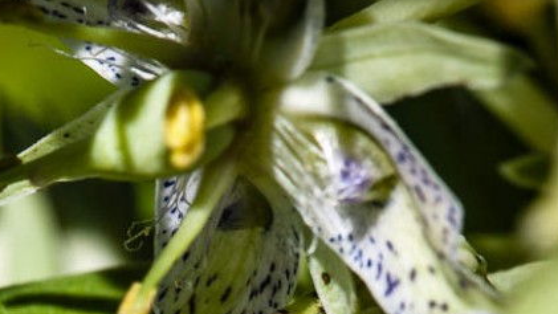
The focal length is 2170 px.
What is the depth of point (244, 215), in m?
0.133
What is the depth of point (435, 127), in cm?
16.7
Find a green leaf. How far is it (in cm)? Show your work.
Location: (415, 60)
Edges: (317, 54), (529, 62)
Size in the image = sqrt((529 - 317)^2 + (62 - 54)^2) = 212 px
Physical size: about 1.2 cm
Depth = focal length * physical size / size in the image = 2170 * 1.2 / 212 = 12.3 cm
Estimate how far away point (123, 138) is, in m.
0.122
